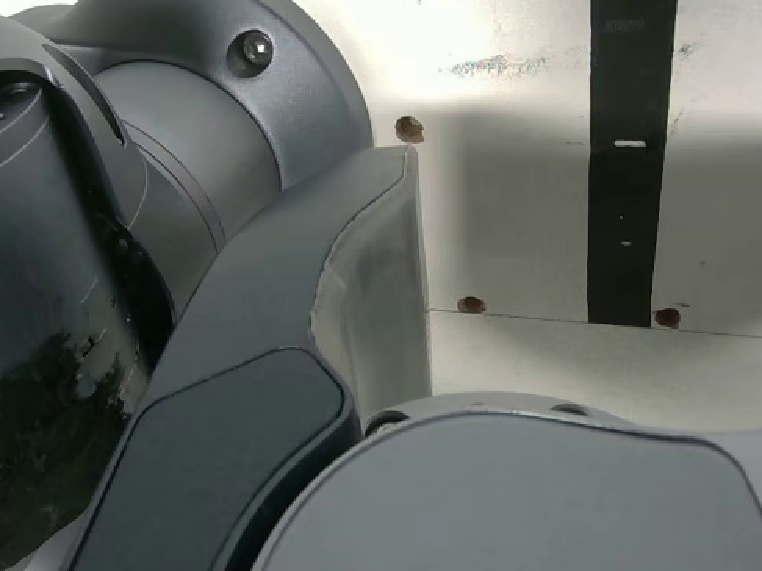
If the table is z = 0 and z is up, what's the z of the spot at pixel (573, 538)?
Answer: 13.0 cm.
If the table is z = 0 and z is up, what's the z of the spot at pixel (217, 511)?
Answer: 13.3 cm.
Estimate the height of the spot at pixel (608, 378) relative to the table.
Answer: 0.0 cm.
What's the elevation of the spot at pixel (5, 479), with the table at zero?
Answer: 12.0 cm.
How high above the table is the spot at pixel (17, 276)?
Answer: 10.3 cm.
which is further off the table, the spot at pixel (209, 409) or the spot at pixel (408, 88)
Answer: The spot at pixel (209, 409).
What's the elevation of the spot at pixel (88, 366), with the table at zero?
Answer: 10.0 cm.
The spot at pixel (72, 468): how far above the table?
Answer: 11.1 cm.
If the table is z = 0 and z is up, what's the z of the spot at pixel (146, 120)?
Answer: 4.6 cm.
